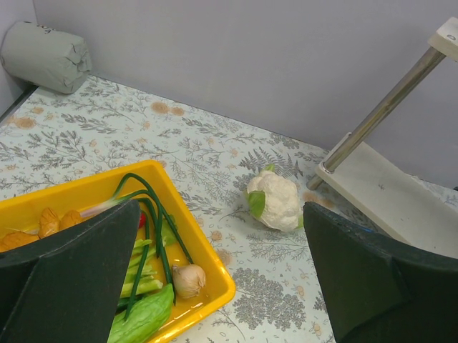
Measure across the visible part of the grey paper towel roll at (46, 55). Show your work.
Actual span ≈ 10.5 cm
Edges: (38, 84), (54, 30)
Span in pixels = √((54 − 38)² + (84 − 30)²) = 56 px
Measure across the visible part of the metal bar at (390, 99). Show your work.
Actual span ≈ 26.0 cm
Edges: (324, 168), (438, 51)
Span in pixels = √((438 − 324)² + (168 − 51)²) = 163 px
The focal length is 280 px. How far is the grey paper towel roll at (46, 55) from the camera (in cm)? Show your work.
Depth = focal length × actual span / span in pixels = 280 × 10.5 / 56 = 52.5 cm
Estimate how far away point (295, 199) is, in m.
0.476
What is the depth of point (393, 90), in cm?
43.7
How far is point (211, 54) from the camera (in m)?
0.586
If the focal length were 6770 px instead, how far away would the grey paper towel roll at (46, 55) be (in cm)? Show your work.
Depth = focal length × actual span / span in pixels = 6770 × 10.5 / 56 = 1269.4 cm
